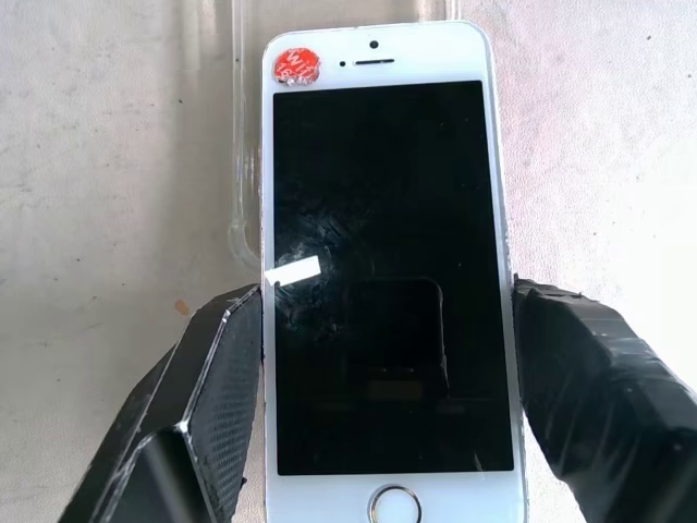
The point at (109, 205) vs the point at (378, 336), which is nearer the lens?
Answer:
The point at (378, 336).
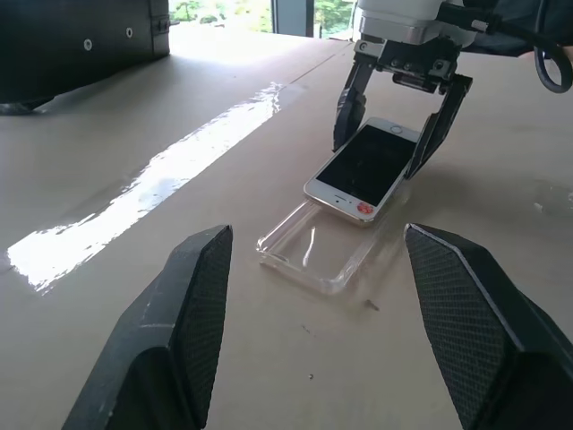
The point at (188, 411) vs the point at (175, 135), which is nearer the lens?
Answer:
The point at (188, 411).
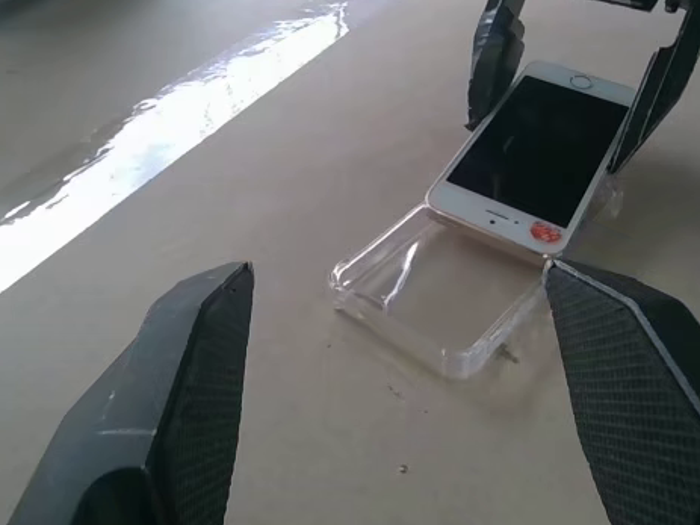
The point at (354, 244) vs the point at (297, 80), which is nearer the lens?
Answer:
The point at (354, 244).
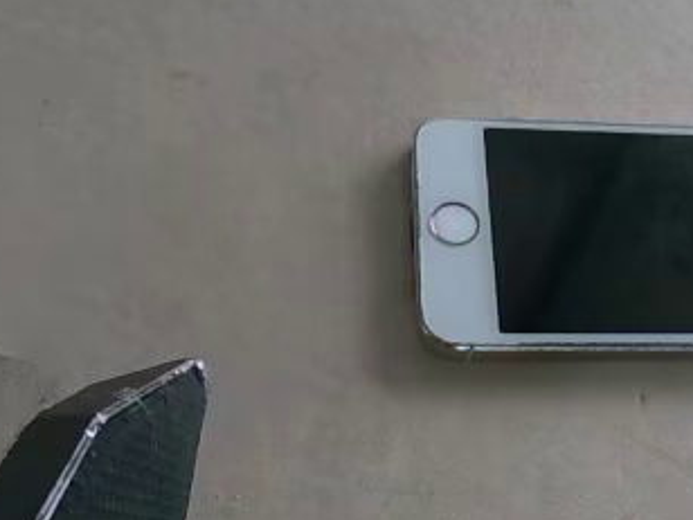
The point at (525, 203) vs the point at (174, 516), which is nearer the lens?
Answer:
The point at (174, 516).
